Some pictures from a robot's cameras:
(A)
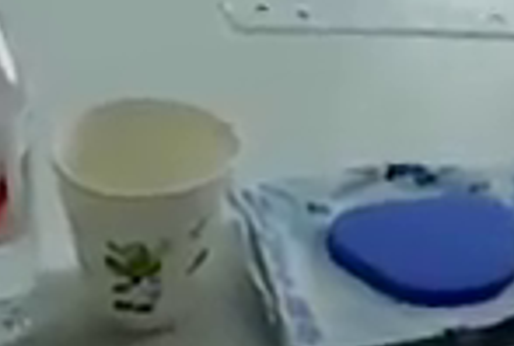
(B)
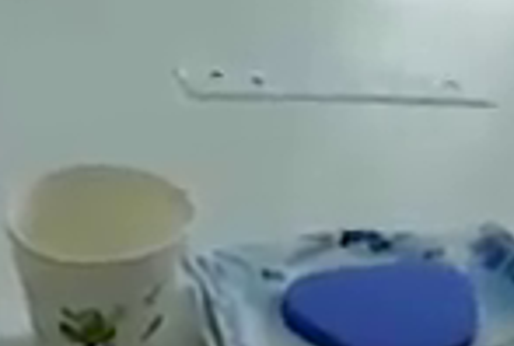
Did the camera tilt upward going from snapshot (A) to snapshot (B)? Yes
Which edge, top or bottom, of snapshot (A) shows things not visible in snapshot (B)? Bottom
